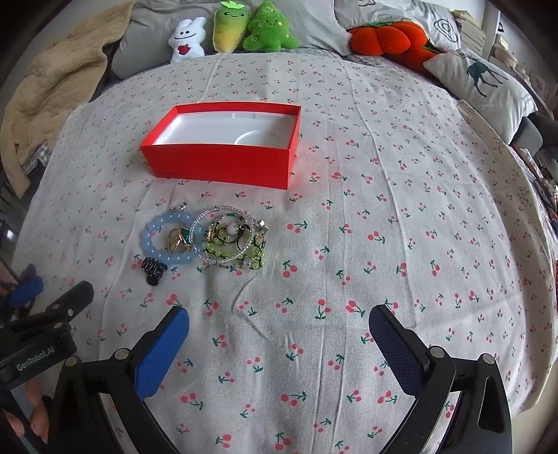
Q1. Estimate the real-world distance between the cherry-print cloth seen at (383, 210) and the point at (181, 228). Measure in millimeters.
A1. 214 mm

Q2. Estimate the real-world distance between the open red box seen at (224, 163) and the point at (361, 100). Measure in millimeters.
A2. 321 mm

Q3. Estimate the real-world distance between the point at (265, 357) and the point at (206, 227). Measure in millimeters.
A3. 133 mm

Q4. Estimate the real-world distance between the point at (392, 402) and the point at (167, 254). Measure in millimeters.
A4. 243 mm

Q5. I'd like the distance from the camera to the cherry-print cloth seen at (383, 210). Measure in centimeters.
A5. 21.3 cm

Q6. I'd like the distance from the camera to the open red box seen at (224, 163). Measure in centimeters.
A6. 20.6 cm

